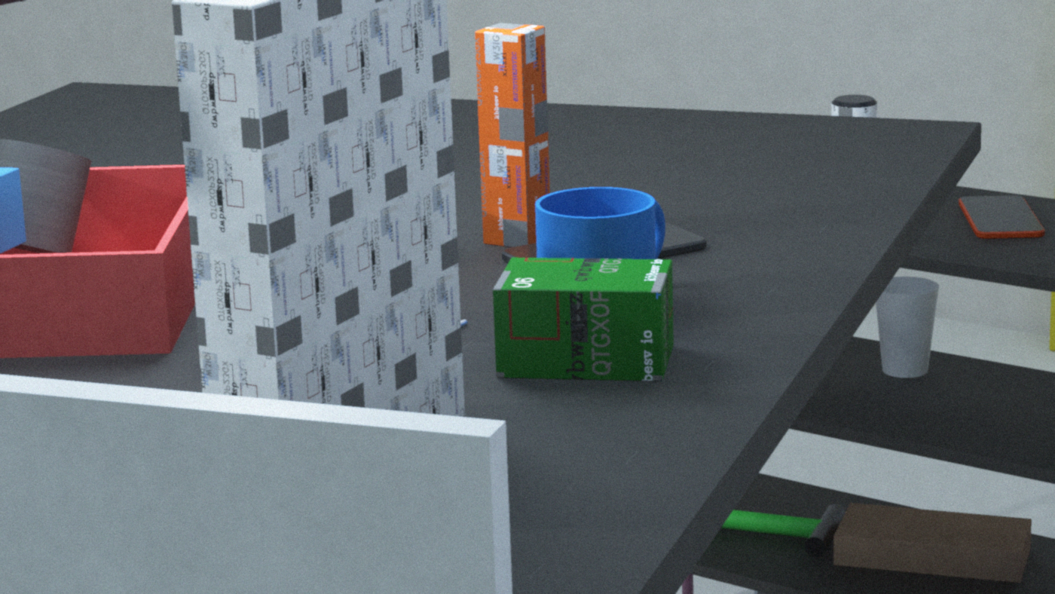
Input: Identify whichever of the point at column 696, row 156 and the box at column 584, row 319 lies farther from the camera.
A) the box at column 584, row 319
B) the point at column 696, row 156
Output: B
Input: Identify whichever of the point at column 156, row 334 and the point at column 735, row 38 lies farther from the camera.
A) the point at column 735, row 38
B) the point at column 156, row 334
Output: A
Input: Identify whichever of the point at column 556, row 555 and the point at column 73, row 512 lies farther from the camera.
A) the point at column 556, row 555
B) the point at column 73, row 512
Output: A
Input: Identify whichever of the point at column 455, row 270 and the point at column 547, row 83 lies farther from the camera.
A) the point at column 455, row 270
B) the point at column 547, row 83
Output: B
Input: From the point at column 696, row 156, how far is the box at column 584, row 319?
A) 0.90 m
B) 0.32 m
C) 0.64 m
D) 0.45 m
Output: C
